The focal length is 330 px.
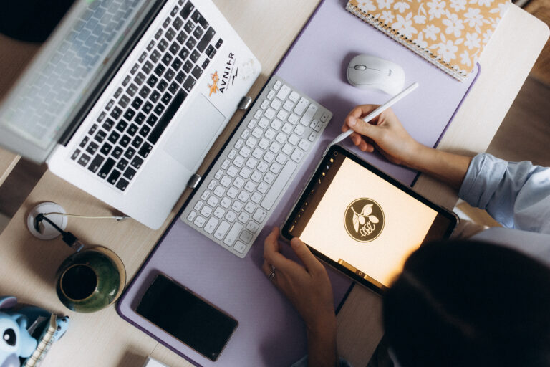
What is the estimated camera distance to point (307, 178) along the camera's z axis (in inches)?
26.9

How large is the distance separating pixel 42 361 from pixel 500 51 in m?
1.16

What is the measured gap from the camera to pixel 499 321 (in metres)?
0.44

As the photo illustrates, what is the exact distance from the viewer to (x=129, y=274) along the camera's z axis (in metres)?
0.64

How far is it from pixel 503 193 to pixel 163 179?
0.71 meters

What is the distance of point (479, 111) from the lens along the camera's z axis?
0.75 metres

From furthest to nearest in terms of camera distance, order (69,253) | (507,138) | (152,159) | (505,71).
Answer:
(507,138) → (505,71) → (69,253) → (152,159)

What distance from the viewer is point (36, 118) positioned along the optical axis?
40 cm

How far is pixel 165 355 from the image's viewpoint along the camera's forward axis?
64 cm

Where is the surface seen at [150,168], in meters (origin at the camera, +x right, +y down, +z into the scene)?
(-0.21, -0.03, 0.55)

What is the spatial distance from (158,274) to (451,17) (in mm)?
801

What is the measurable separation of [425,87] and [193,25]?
1.67 feet

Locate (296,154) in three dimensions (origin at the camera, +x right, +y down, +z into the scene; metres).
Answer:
(0.04, -0.06, 0.68)

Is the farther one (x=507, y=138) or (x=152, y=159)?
(x=507, y=138)

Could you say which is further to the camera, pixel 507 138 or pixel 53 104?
pixel 507 138

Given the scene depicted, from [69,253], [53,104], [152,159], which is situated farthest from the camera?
[69,253]

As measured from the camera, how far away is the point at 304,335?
659 mm

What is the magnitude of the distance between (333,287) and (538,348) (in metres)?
0.33

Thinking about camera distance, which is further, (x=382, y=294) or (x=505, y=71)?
(x=505, y=71)

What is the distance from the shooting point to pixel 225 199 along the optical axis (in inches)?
25.5

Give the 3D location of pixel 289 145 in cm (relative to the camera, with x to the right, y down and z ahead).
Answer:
(3, -8, 68)

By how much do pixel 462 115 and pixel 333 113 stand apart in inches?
11.9

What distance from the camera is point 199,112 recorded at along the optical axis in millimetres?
598
